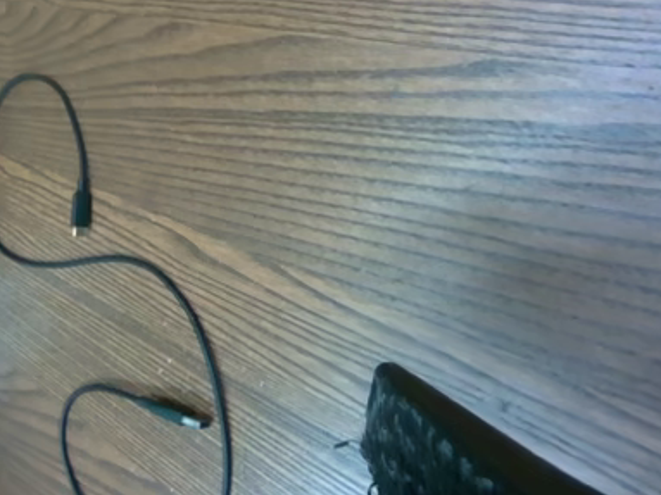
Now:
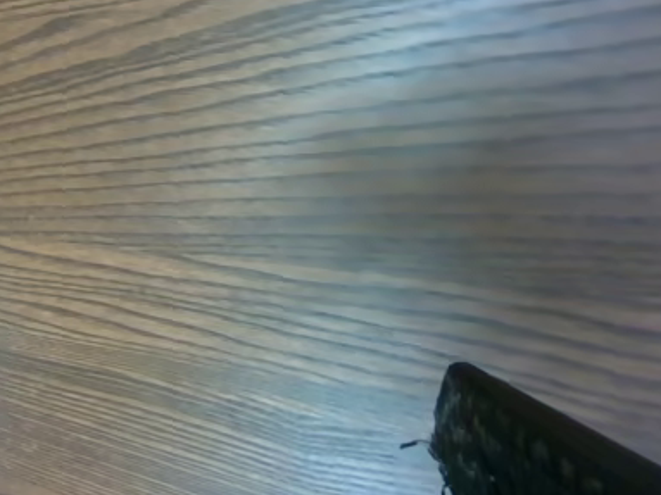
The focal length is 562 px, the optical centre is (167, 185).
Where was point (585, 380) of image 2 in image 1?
out of view
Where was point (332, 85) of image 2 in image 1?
out of view
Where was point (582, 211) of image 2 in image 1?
out of view
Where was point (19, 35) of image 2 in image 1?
[425, 64]
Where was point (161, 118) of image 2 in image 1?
[615, 216]
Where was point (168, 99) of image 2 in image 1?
[638, 197]
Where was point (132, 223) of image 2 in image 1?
[513, 325]
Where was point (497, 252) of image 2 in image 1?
out of view
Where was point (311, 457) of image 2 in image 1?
out of view
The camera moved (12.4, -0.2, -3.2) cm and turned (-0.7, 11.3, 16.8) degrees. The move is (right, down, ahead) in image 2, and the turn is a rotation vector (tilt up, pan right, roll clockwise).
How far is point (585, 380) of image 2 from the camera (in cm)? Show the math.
In image 1: out of view, so can't triangulate
Depth ≈ 20.6 cm
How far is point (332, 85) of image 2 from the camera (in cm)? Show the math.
In image 1: out of view, so can't triangulate
Depth ≈ 23.1 cm
